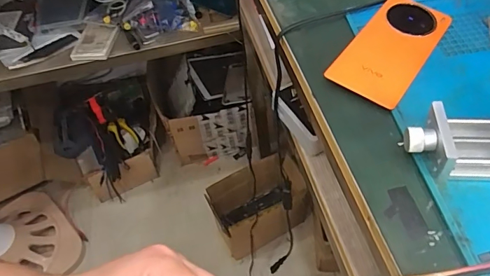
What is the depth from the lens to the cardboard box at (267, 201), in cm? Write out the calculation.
Opposite edges: (217, 226), (304, 180)
True size across the line of sight ≈ 25.2 cm
Apparent size = √((304 - 217)² + (226 - 180)²) = 98 px
Focal length ≈ 410 px
Depth = focal length · true size / apparent size = 410 · 25.2 / 98 = 105.4 cm
